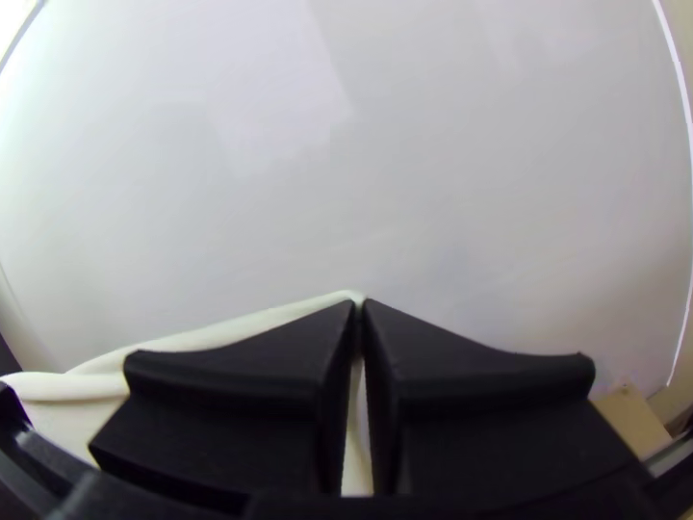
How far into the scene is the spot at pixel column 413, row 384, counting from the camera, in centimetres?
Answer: 4.0 centimetres
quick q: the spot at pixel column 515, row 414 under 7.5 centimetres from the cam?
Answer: Yes
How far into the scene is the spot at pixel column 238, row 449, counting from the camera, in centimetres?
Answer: 3.6 centimetres
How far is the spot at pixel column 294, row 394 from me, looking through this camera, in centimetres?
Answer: 3.9 centimetres
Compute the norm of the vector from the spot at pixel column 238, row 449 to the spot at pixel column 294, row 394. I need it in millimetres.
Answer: 11 millimetres
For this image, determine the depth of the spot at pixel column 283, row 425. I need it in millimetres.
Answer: 40 millimetres
